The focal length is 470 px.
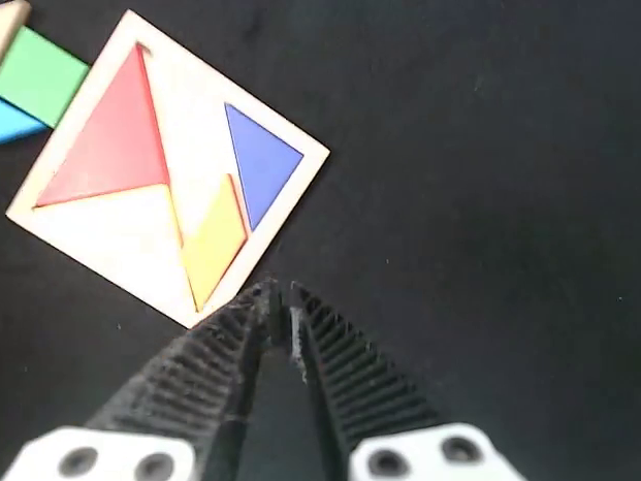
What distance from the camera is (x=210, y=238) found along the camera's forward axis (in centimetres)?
24.7

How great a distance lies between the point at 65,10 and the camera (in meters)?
0.23

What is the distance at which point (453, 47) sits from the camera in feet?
0.79

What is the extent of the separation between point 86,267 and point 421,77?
20.3cm

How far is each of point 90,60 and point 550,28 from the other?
23.5cm

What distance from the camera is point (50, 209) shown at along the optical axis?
0.24 m

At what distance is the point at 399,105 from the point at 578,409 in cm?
20.6

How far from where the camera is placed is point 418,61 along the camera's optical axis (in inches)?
9.50

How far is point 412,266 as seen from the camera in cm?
26.1

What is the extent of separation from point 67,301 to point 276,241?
11.7 cm

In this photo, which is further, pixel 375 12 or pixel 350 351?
pixel 375 12

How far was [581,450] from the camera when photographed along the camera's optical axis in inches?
11.30

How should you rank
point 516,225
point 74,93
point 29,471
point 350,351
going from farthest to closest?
point 516,225 → point 74,93 → point 350,351 → point 29,471

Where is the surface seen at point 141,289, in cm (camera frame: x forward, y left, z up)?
(25.1, 9.6, -2.6)

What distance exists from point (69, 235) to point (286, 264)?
114 millimetres

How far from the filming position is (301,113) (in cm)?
24.2

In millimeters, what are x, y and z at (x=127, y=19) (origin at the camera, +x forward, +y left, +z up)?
(228, 95, 109)

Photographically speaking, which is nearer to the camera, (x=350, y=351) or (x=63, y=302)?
(x=350, y=351)

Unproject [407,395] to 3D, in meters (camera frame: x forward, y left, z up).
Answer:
(0.092, -0.017, -0.030)

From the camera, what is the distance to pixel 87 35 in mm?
230

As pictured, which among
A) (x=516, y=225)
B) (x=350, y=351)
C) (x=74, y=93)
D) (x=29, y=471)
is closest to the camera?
(x=29, y=471)
